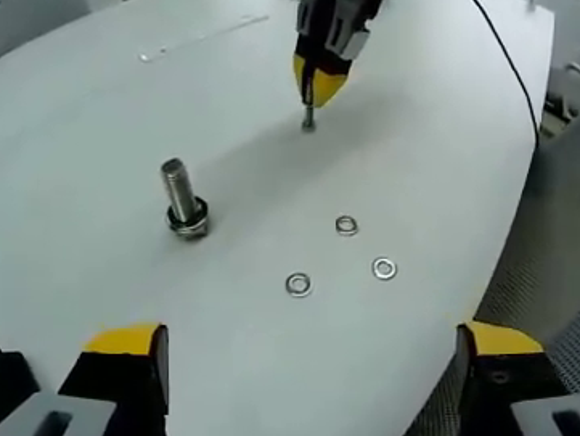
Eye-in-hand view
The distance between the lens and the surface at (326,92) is 30.0 cm.
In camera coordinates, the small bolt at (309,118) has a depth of 35.3 cm.
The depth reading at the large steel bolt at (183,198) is 23.9 cm.
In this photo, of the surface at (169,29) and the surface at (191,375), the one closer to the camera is the surface at (191,375).
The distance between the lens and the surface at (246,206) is 29.0 cm.
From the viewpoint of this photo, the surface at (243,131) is 36.0 cm away.
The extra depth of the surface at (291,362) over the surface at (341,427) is 2.8 cm.
